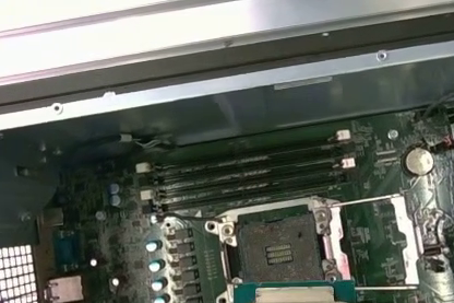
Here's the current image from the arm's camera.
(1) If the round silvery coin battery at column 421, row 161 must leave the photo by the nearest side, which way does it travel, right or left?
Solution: right
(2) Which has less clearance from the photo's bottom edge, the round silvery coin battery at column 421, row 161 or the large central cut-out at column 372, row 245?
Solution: the large central cut-out
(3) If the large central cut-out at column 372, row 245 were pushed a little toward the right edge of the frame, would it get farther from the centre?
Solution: yes
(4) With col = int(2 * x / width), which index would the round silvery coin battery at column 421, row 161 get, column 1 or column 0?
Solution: column 1
